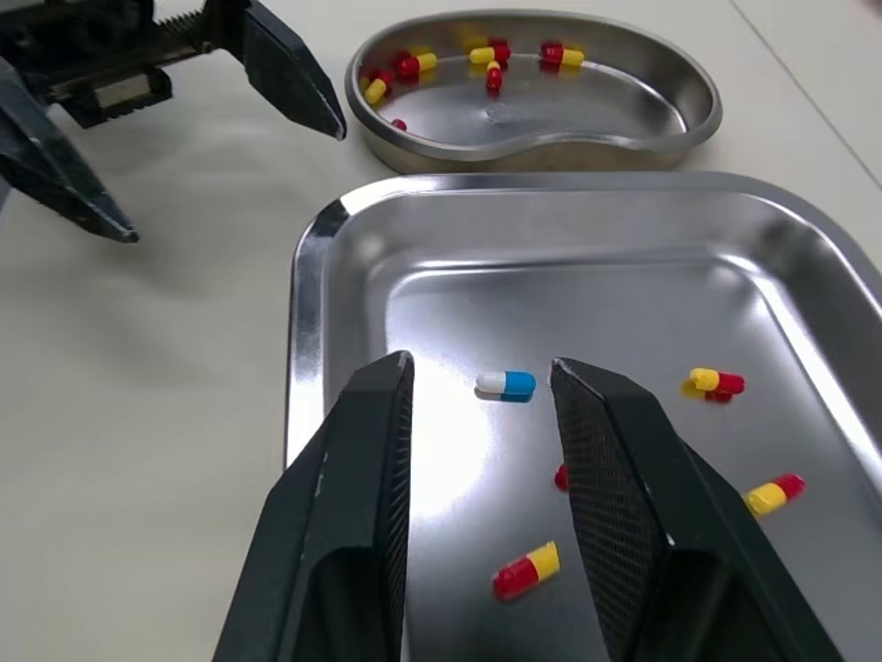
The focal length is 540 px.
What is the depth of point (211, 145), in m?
0.239
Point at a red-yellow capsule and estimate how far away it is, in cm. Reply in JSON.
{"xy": [773, 495], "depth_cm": 16.4}
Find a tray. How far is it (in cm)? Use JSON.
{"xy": [638, 104], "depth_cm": 28.6}
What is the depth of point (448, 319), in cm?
19.9
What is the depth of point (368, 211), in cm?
19.8
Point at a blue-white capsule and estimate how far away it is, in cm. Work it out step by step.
Location: (513, 385)
Endpoints: (477, 386), (535, 386)
Apparent size = 535 - 477 = 58 px
Physical size ≈ 2.0 cm
Distance from the camera = focal length · physical size / apparent size = 540 · 2.0 / 58 = 18.6 cm
